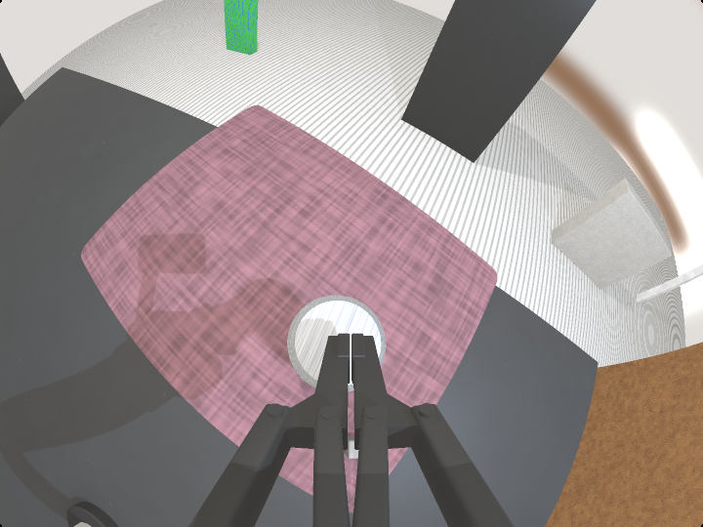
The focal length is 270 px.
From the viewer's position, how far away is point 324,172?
0.340m

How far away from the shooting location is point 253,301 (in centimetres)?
26.3

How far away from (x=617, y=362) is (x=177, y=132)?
230.6 centimetres

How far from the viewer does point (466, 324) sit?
0.300 meters

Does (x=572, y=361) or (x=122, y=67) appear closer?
(x=572, y=361)

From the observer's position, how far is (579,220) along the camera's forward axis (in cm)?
106.6

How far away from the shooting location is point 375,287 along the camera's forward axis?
29.5 centimetres

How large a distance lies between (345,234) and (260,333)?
14.4cm

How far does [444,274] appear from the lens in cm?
31.9

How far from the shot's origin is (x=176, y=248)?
0.264 metres

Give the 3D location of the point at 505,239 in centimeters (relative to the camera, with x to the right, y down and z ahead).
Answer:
(74.7, -11.6, 117.5)

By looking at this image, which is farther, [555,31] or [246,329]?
[555,31]

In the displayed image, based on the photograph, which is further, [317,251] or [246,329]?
[317,251]

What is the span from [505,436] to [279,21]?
2.920 m

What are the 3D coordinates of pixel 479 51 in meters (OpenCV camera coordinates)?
(0.548, -0.907, 0.821)

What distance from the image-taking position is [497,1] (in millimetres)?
590

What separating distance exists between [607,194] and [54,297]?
5.991ft

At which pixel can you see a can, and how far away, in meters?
[324, 324], 0.137 meters
